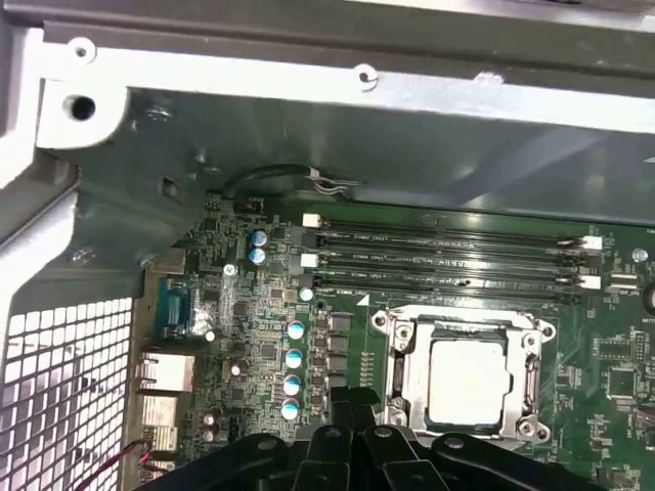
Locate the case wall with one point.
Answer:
[308, 134]

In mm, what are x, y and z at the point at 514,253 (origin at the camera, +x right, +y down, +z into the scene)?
(104, 2, 223)

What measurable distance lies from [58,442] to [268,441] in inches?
3.12

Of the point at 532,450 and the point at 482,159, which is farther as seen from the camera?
the point at 532,450

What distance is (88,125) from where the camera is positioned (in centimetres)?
7.2

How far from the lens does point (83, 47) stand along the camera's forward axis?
7.1 centimetres

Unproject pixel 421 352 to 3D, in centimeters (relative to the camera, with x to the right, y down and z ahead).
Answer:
(5.1, 5.4, 21.3)

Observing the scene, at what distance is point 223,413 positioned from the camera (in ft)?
0.699

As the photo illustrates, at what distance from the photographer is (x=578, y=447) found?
22.2 centimetres

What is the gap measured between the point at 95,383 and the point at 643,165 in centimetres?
20.4

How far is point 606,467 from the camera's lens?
222 millimetres

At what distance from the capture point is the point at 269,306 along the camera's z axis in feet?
0.715

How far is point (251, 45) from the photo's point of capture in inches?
2.82

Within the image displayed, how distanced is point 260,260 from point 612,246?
0.648 ft

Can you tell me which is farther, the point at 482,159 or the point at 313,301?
the point at 313,301

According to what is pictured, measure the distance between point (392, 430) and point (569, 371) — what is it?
0.162m

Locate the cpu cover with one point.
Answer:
(461,316)

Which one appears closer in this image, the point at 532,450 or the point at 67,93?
the point at 67,93

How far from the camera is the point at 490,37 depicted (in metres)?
0.073
